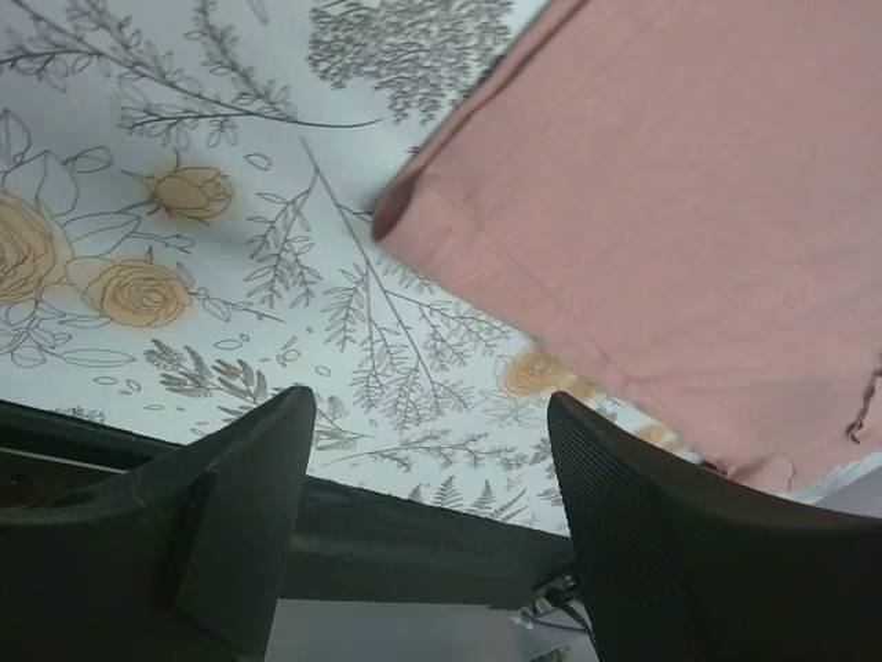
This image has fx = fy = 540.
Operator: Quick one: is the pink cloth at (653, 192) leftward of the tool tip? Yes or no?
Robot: No
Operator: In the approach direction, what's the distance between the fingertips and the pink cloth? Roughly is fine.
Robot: 9 centimetres
